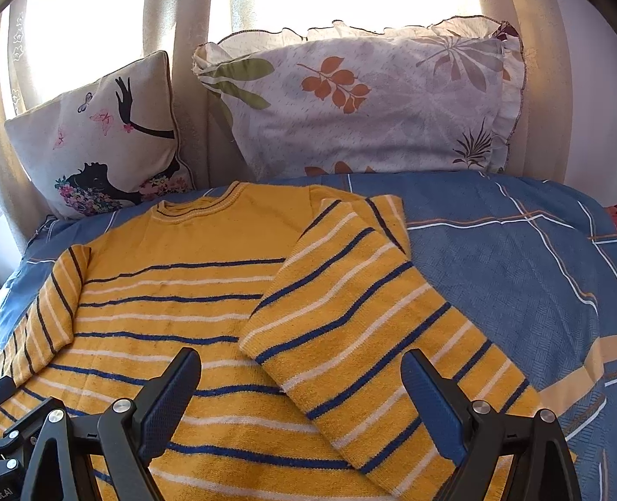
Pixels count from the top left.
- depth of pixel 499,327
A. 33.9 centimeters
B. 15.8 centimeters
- B
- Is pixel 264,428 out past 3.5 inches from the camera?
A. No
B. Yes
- B
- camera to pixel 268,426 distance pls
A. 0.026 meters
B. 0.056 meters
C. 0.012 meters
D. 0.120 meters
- D
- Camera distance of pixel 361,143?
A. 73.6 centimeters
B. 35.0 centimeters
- B
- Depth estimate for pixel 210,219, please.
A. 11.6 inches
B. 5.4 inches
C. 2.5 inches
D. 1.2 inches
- A
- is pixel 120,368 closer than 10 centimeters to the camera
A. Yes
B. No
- B
